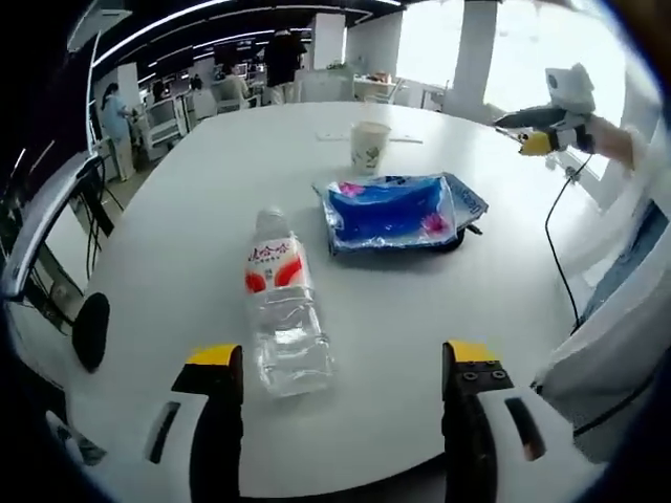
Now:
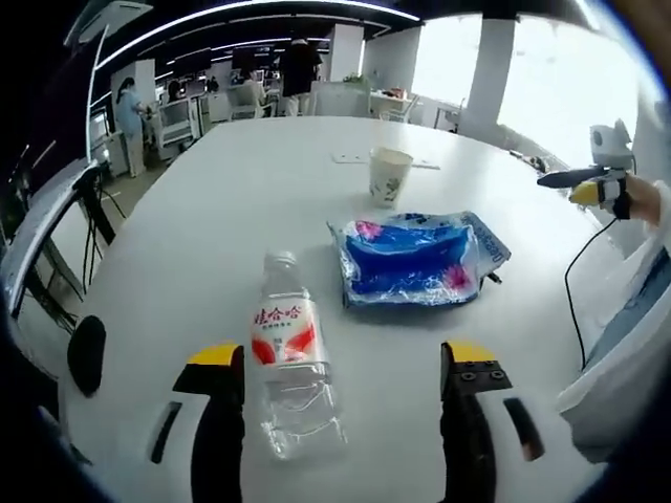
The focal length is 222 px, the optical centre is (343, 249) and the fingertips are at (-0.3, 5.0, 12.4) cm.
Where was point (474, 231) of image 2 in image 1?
[448, 184]
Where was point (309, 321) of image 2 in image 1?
[296, 254]
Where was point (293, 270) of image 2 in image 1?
[282, 223]
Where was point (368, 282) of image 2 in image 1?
[351, 231]
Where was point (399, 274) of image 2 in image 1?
[380, 223]
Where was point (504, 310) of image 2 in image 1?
[487, 260]
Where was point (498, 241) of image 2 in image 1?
[475, 195]
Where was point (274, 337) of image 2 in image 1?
[265, 269]
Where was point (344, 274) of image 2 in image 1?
[328, 224]
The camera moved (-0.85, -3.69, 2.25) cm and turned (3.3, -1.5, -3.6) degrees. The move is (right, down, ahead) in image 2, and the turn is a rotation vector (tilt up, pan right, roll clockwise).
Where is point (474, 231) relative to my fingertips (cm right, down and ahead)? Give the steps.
Match in image 1: (448, 184)
Lens distortion: too large to triangulate
Estimated depth: about 25.9 cm
Right of the camera: about 17.6 cm
Down from the camera: about -2.4 cm
Offset = (right, down, depth) - fingertips = (17.6, -2.4, 25.9) - (-0.3, 5.0, 12.4) = (17.9, -7.4, 13.5) cm
Between the fingers? no
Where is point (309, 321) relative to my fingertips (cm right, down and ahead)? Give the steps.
Match in image 1: (296, 254)
Lens distortion: small
Without the rotation = (296, 254) rotated by (-3.3, 1.5, 3.6) degrees = (301, 264)
Parallax in y = 264 - 321 = -57 px
Pixels from centre = 264 - 249 = 15 px
Depth = (focal length * move down - pixels from centre * move ahead) / parallax = (222 * (-3.69) - 15 * 2.25) / (-57) = (-819.18 - 33.75) / (-57) = -852.93 / (-57) = 15.0 cm
Right of the camera: about -2.4 cm
Down from the camera: about 5.1 cm
Offset = (right, down, depth) - fingertips = (-2.4, 5.1, 15.0) - (-0.3, 5.0, 12.4) = (-2.1, 0.1, 2.6) cm
Between the fingers? no
